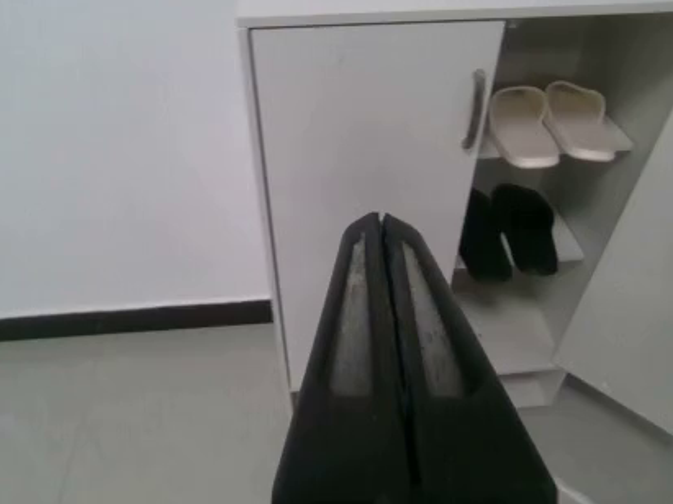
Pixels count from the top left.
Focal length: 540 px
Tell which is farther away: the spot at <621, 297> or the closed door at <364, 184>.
Between the spot at <621, 297> and the closed door at <364, 184>, the one lying at greater depth is the spot at <621, 297>.

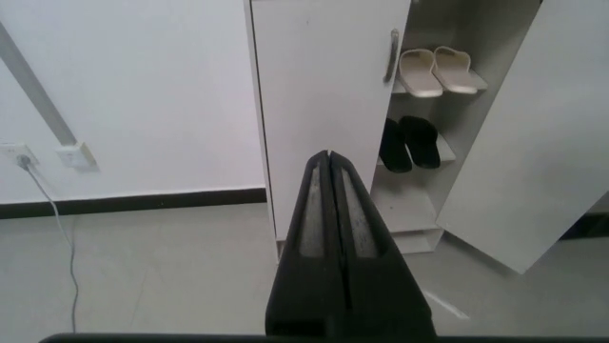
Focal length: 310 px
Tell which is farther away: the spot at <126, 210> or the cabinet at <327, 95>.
Between the spot at <126, 210> and the cabinet at <327, 95>, the one lying at greater depth is the spot at <126, 210>.

